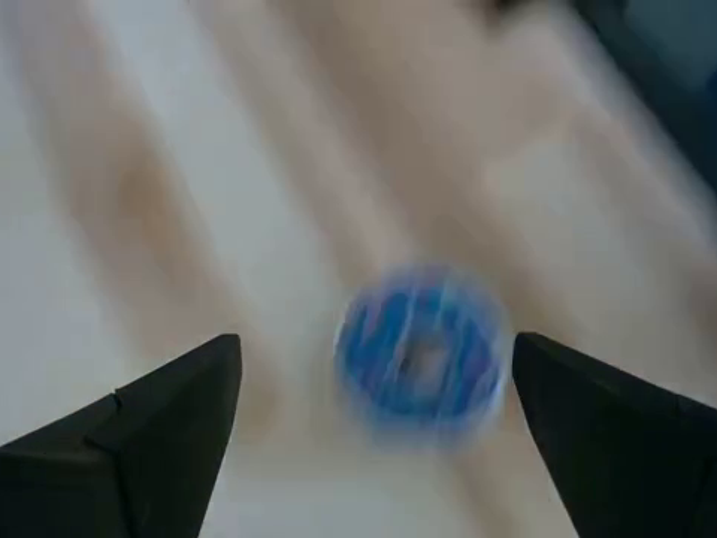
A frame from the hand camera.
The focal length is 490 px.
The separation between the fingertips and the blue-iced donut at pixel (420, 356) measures 1.2 cm.
